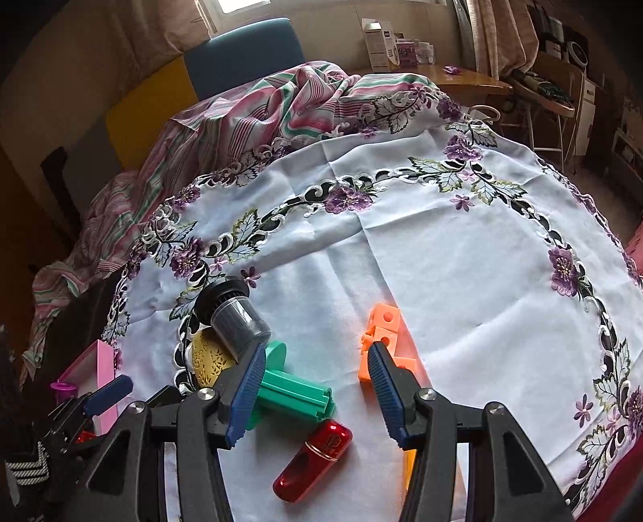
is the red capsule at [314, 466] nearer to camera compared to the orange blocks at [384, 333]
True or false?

true

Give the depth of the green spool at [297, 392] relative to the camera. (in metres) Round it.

0.15 metres.

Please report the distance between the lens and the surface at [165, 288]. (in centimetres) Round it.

Close to 29 centimetres.

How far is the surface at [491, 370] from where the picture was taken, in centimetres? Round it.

Close to 15 centimetres.

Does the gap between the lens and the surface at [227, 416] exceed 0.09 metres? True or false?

false

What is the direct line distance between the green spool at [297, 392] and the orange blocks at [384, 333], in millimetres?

I'd say 74 millimetres.

